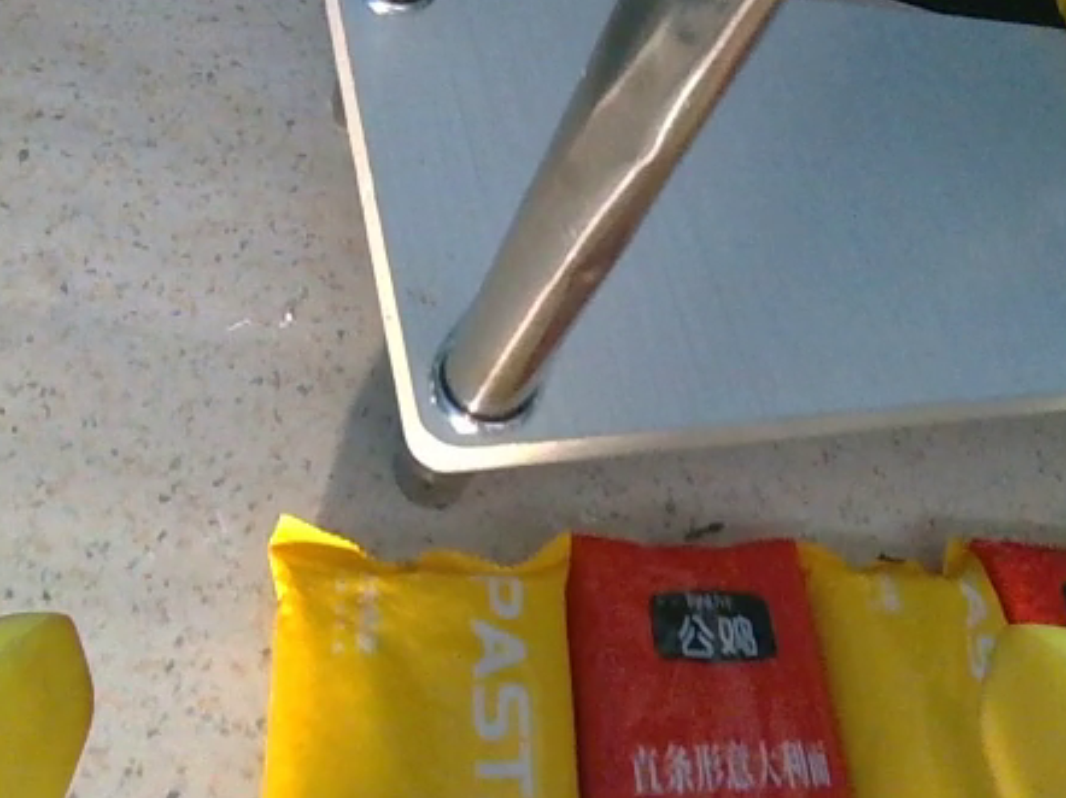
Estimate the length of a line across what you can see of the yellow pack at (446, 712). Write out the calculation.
Actual size ≈ 8.0 cm
Endpoints: (271, 712), (570, 712)
Size in pixels = 570 - 271 = 299 px
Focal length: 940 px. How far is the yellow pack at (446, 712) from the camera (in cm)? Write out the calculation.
Depth = focal length × actual size / size in pixels = 940 × 8.0 / 299 = 25.2 cm
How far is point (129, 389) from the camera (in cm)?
29.2
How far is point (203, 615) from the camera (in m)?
0.264
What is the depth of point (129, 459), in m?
0.281
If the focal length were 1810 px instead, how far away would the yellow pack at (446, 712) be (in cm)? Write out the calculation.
Depth = focal length × actual size / size in pixels = 1810 × 8.0 / 299 = 48.4 cm
